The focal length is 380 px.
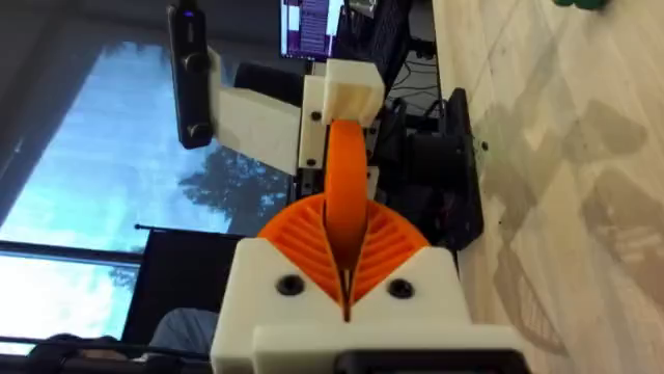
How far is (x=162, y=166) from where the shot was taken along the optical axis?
2508mm

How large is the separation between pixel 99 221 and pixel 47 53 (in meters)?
1.325

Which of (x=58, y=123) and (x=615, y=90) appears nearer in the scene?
(x=615, y=90)

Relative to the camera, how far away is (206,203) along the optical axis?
8.102ft

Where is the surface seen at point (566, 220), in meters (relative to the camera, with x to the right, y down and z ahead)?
(0.164, 0.028, 0.269)

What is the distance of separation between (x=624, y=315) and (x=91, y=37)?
11.104 ft

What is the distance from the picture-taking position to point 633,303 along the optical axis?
207 millimetres

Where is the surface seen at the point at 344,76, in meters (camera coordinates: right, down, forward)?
(0.005, -0.062, 0.225)

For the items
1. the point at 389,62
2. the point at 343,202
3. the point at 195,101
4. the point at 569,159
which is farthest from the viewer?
the point at 389,62

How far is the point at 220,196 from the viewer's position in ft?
8.202

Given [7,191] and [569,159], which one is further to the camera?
[7,191]

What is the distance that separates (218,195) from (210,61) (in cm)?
229.1

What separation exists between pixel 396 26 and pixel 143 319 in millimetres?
1560

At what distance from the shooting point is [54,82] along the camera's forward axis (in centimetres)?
259.9

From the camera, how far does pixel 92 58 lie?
2699mm

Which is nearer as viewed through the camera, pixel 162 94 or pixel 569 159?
pixel 569 159

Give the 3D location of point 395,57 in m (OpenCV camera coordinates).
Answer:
(0.146, -0.306, 0.936)

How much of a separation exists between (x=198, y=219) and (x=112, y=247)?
0.517m

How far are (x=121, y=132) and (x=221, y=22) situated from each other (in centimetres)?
112.9

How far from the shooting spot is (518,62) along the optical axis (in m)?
0.360

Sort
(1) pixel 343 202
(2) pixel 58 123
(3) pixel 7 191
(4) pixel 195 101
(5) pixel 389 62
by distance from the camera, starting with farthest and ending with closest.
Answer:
(2) pixel 58 123, (3) pixel 7 191, (5) pixel 389 62, (4) pixel 195 101, (1) pixel 343 202

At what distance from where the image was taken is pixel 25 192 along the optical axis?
2339 mm

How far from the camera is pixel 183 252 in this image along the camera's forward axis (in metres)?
1.872
